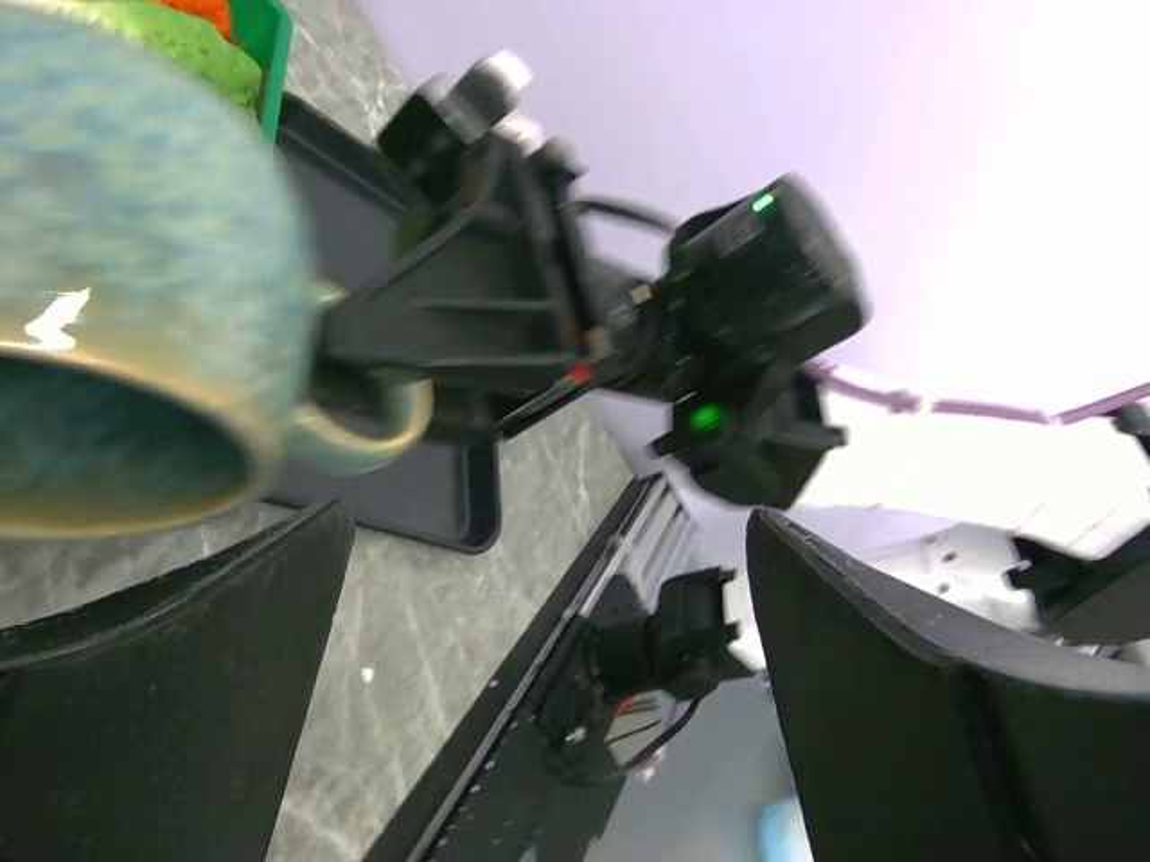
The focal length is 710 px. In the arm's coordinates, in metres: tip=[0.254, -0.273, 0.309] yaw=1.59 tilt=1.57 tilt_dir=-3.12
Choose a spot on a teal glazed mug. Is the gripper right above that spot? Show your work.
Teal glazed mug: pixel (162, 295)
Where the gripper would land: (23, 752)
Gap right in the picture ≈ -0.079 m, ignoring height (the point only appears right of the landing spot because of the viewpoint)
Gap up in the picture ≈ 0.018 m
Picture right, in the arm's axes = (cos(yaw), sin(yaw)) = (cos(1.59), sin(1.59)) = (-0.019, 1.000)
Picture up, in the arm's axes = (-sin(yaw), cos(yaw)) = (-1.000, -0.019)
Move = gap right × picture right + gap up × picture up = -0.079 × (-0.019, 1.000) + 0.018 × (-1.000, -0.019) = (-0.016, -0.079) m
Goal = tip + move = (0.254, -0.273) + (-0.016, -0.079) = (0.238, -0.352) m
Distance to move = √((-0.016)² + (-0.079)²) = 0.081 m
Lined up (within 0.02 m)? 0.081 ≥ 0.02, so no
